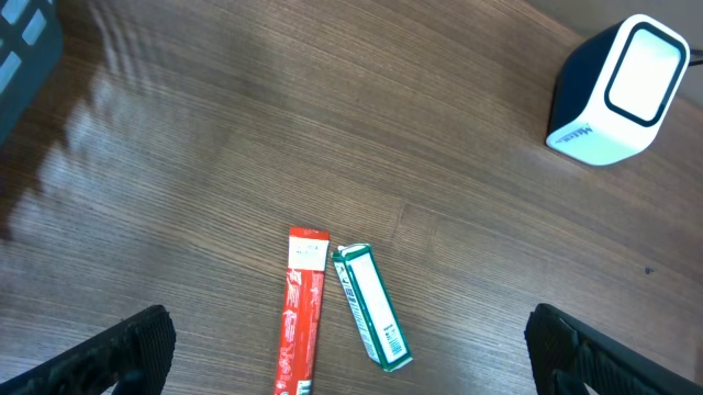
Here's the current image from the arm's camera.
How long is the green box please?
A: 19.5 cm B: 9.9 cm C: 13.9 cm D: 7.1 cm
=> B
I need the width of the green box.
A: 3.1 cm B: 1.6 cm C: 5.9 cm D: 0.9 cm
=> A
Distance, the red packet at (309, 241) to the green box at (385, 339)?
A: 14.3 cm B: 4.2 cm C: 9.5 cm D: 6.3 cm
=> C
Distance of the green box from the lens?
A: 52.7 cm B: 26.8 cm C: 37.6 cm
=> B
